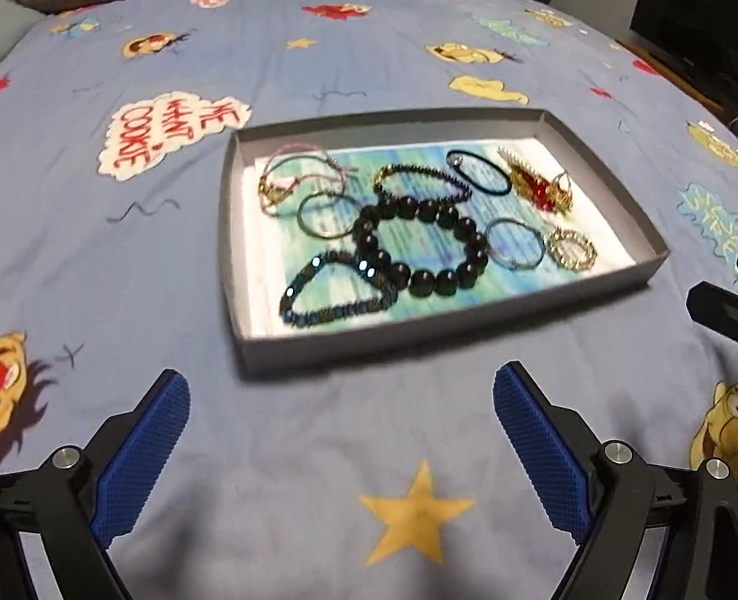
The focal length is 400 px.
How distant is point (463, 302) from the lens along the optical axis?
0.786 ft

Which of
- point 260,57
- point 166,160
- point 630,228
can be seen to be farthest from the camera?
point 260,57

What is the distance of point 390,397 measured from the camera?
0.198 meters

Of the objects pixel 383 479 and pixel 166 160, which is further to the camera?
pixel 166 160

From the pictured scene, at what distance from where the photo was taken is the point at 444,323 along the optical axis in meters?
0.203

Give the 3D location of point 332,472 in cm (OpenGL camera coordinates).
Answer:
(-1.6, -8.0, -17.4)

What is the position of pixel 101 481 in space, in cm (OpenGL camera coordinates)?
(-5.3, -3.9, -6.3)

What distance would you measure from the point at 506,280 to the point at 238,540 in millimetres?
213

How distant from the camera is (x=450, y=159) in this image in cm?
32.1

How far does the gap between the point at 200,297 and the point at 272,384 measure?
7.1cm

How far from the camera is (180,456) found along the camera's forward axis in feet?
0.545

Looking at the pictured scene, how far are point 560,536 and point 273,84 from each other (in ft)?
1.532

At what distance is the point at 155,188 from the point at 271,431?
0.210 meters

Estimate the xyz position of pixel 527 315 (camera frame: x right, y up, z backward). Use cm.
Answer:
(9.3, -1.0, -22.6)

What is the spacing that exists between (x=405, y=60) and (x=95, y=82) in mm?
419

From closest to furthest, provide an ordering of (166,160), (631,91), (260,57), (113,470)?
(113,470), (166,160), (260,57), (631,91)

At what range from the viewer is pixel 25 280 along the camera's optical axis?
20.8cm

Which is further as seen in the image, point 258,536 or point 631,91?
point 631,91

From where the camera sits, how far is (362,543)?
6.16 inches

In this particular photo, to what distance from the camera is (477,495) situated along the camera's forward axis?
173mm

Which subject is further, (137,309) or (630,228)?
(630,228)

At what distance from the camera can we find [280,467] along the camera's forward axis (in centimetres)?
17.2

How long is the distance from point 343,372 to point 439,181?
6.96 inches
